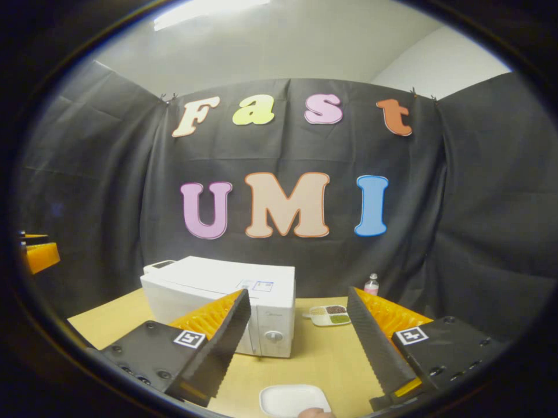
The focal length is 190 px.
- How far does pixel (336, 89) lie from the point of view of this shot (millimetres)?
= 809
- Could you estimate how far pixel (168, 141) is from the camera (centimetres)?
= 81.6
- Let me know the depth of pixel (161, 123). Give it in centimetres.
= 80.7
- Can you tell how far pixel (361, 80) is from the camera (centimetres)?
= 156.3
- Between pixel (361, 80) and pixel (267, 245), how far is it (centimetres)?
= 232.3
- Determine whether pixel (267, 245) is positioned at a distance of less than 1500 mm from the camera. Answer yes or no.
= yes
